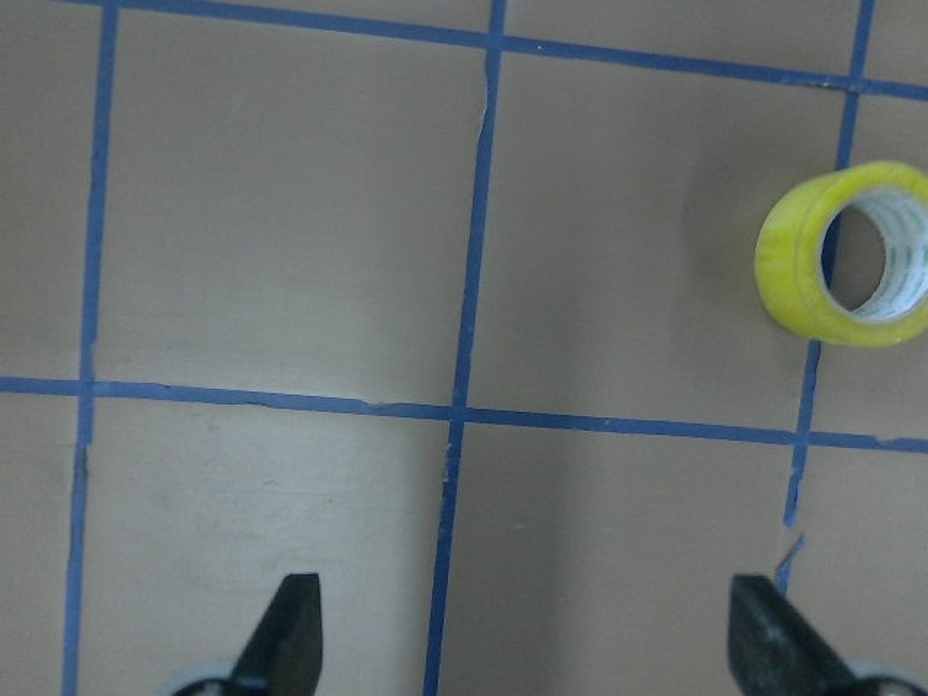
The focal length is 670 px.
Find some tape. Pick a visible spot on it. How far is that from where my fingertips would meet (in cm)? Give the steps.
Where the fingertips would meet: at (519, 591), depth ≈ 16.0 cm
Tape: at (888, 192), depth ≈ 41.5 cm
Forward = object depth − fingertip depth = 41.5 − 16.0 = 25.5 cm
Right of the fingertips ≈ 24.8 cm
Down from the fingertips ≈ -15.6 cm
Distance = √(forward² + right² + down²) = √(25.5² + 24.8² + (-15.6)²) = 38.8 cm
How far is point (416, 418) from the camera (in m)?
0.447
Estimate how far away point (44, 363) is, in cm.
42.7
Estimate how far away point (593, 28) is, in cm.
43.4
